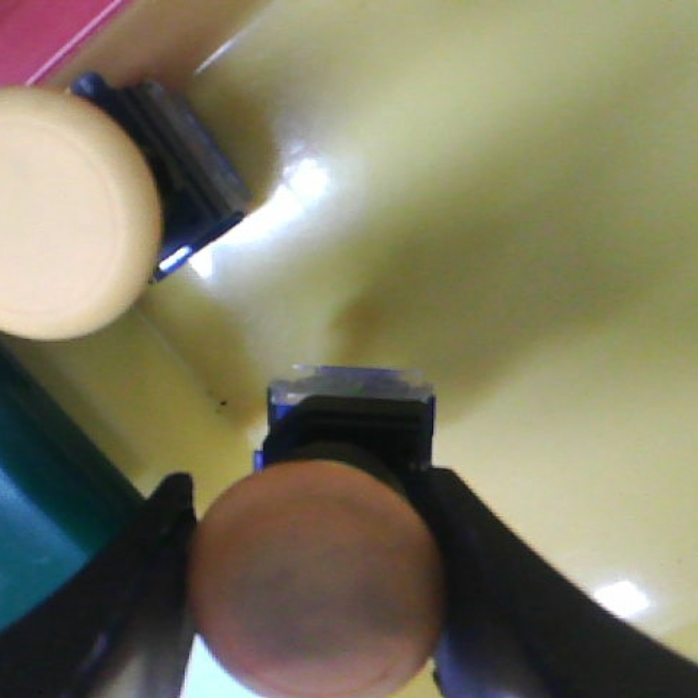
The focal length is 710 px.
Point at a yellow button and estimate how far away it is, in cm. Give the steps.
Location: (38, 218)
Opposite edges: (37, 89), (37, 338)
Apparent span = 338 − 89 = 249 px
Actual span ≈ 4.0 cm
Depth = focal length × actual span ÷ apparent span = 710 × 4.0 ÷ 249 = 11.4 cm
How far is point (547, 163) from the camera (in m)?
0.178
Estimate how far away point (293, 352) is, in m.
0.198
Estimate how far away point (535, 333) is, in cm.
18.9
